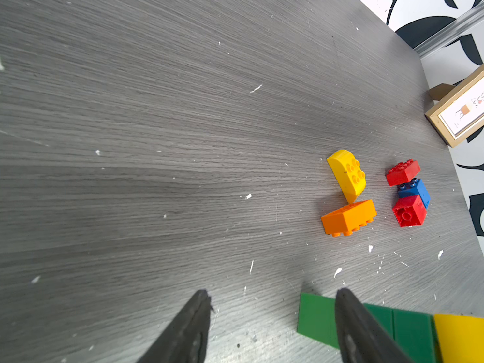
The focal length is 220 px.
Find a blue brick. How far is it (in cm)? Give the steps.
Location: (412, 188)
Opposite edges: (400, 184), (429, 196)
Span in pixels = sqrt((429 - 400)^2 + (196 - 184)^2) = 31 px
Physical span ≈ 5.2 cm
Depth = focal length * physical span / span in pixels = 220 * 5.2 / 31 = 36.9 cm
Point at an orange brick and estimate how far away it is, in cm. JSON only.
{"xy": [349, 218], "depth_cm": 22.9}
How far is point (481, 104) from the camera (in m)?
0.587
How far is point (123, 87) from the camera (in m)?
0.164
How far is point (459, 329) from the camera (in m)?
0.102
